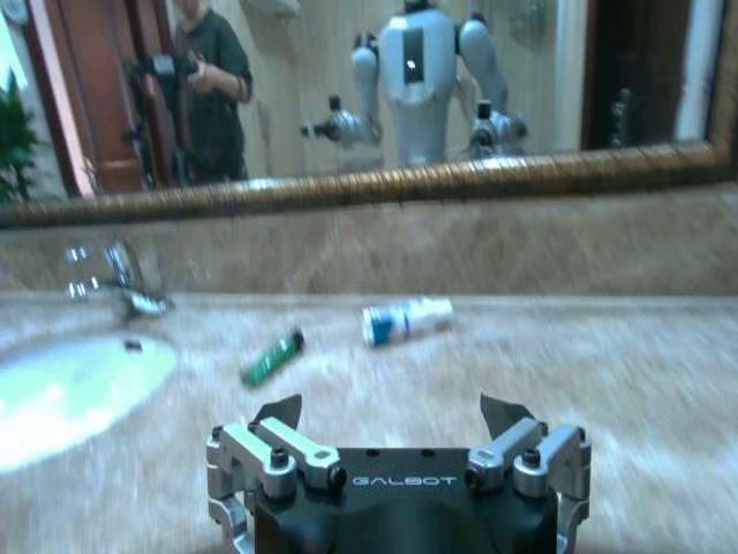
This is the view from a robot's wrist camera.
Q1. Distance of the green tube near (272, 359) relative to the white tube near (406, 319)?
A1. I'd say 19.9 cm.

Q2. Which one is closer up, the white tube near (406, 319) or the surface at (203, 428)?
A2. The surface at (203, 428) is closest.

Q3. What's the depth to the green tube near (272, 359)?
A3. I'd estimate 53.6 cm.

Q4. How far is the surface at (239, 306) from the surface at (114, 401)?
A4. Somewhere around 26.4 cm.

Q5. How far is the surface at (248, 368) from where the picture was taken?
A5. Approximately 52.6 cm.

